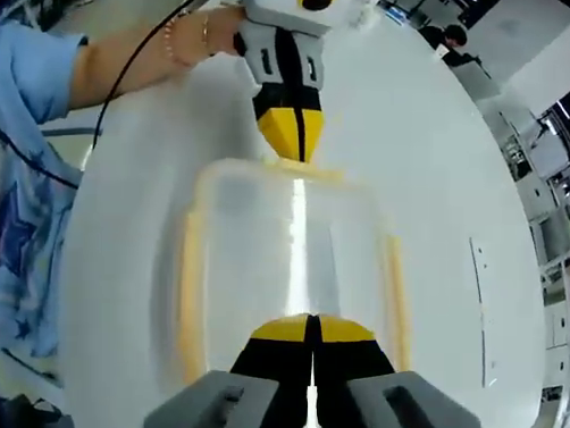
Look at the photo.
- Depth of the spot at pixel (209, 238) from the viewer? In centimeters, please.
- It's about 20.3cm away.
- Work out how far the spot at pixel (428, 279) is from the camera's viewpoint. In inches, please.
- About 10.6in from the camera.
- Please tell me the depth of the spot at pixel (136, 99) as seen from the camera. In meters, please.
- About 0.230m.
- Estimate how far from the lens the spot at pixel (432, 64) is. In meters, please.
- Close to 0.782m.
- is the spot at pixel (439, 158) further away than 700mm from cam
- no
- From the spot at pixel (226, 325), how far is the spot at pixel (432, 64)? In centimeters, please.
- They're about 121.2cm apart.
